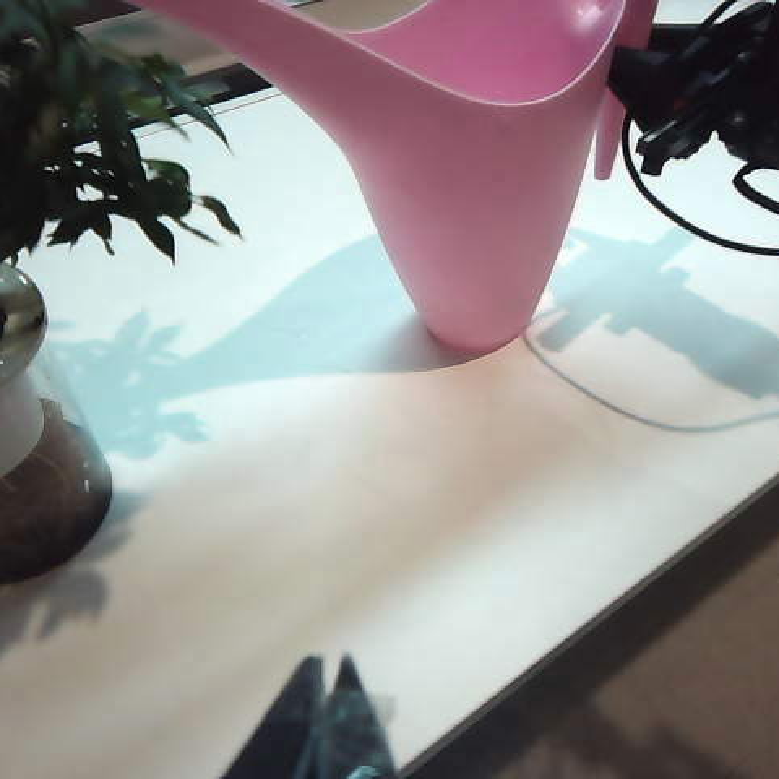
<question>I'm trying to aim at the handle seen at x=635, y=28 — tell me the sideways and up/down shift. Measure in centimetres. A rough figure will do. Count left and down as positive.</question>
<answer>(-13, -6)</answer>
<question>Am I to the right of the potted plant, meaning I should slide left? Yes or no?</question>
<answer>yes</answer>
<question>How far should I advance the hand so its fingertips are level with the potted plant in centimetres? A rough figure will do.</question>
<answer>22</answer>
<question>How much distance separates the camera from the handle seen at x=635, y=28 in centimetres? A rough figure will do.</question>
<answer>40</answer>
